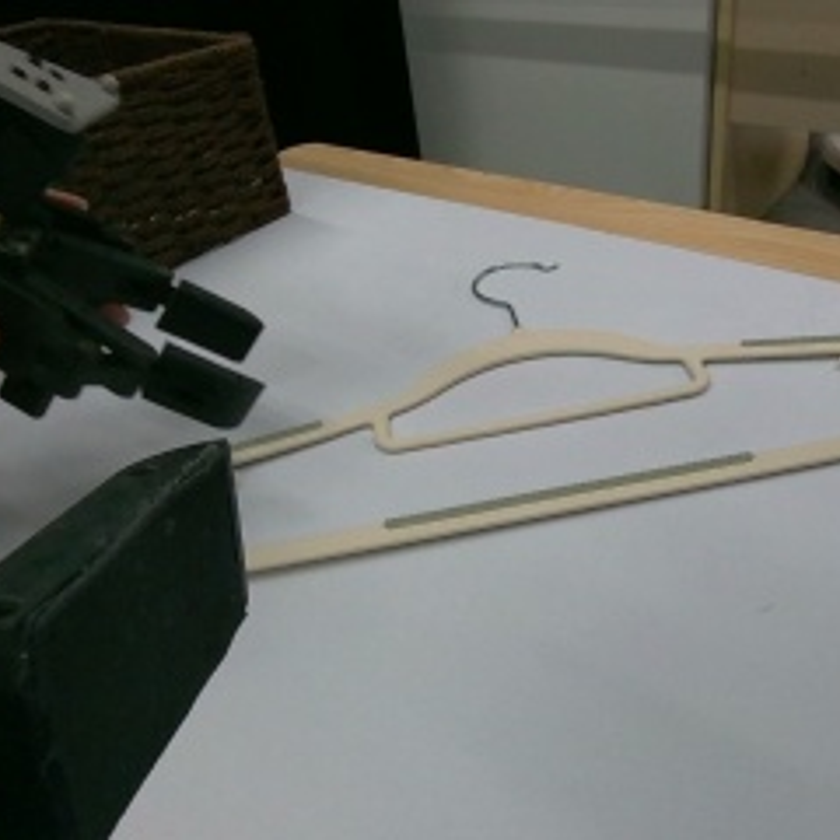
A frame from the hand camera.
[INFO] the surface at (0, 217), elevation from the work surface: 0.121 metres
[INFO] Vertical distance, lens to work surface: 0.213 metres
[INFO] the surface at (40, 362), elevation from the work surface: 0.083 metres
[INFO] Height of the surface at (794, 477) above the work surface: 0.000 metres
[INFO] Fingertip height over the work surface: 0.137 metres
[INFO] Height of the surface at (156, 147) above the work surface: 0.075 metres
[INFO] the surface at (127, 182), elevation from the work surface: 0.063 metres
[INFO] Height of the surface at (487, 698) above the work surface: 0.000 metres
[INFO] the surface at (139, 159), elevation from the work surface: 0.073 metres
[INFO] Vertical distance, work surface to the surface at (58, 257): 0.095 metres
